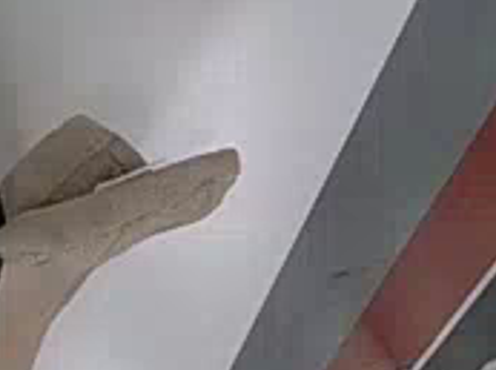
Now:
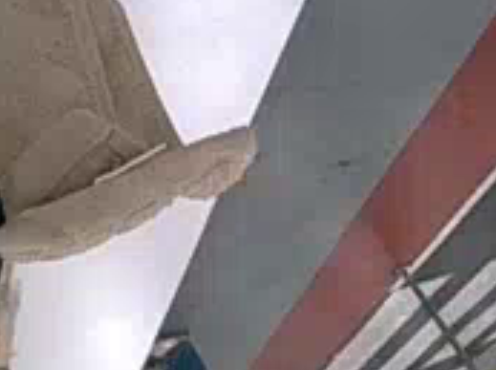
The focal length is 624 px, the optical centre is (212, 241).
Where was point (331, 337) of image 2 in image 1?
out of view
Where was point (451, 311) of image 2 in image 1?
out of view
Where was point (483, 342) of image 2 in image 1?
out of view
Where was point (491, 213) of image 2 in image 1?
[487, 314]
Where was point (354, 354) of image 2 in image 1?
out of view
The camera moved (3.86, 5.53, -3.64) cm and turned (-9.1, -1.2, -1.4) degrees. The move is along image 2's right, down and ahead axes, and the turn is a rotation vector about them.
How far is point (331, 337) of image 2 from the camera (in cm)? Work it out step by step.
Match in image 1: out of view, so can't triangulate
Depth by eye ≈ 422.8 cm
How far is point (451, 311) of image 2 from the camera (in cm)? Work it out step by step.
Match in image 1: out of view, so can't triangulate
Depth by eye ≈ 516.6 cm
